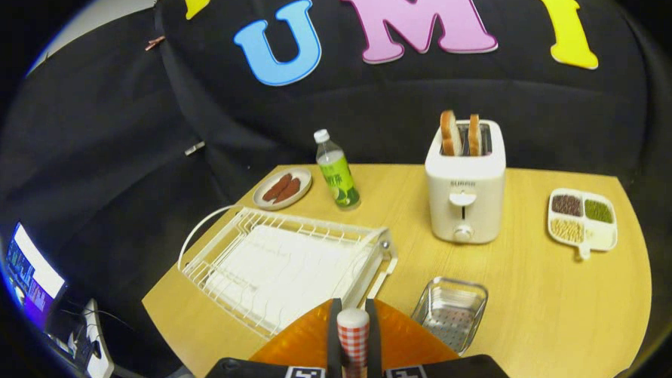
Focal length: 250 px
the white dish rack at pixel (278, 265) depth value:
48.2 centimeters
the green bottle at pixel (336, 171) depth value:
51.0 centimeters
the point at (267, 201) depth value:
71.2 centimeters
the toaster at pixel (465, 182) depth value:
30.2 centimeters
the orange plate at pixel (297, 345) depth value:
8.1 centimeters
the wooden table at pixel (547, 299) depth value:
21.7 centimeters
